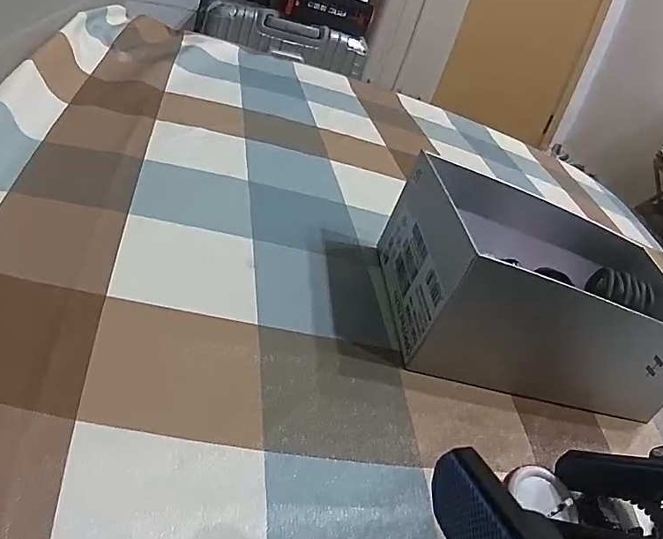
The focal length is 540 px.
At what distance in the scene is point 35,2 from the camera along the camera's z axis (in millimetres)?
367

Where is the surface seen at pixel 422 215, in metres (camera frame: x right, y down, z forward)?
(0.044, -0.025, 0.256)

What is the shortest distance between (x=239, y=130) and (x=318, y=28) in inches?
45.89

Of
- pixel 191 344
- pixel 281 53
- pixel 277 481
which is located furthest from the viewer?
pixel 281 53

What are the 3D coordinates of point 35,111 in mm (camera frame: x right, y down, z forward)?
(-180, -103, 294)

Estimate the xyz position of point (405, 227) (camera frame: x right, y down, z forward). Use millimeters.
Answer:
(38, -21, 275)

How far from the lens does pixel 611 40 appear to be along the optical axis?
2199 millimetres

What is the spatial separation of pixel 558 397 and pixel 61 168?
0.29 metres

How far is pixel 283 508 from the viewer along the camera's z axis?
159mm

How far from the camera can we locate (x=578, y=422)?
10.10 inches

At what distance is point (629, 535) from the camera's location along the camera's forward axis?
15.2 centimetres

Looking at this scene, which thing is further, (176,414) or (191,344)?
(191,344)

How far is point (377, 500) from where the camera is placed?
175 mm

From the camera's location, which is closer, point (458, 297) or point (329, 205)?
point (458, 297)

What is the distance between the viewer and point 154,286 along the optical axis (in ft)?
0.71

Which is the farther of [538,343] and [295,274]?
[295,274]

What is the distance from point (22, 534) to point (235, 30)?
1.45m

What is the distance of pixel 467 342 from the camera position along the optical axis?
22.7cm

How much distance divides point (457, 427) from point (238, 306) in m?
0.11

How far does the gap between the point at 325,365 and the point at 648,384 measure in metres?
0.19

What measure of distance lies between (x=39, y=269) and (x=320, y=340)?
0.12 meters

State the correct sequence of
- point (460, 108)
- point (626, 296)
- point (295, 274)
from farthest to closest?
point (460, 108) → point (626, 296) → point (295, 274)

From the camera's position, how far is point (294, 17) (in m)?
1.38
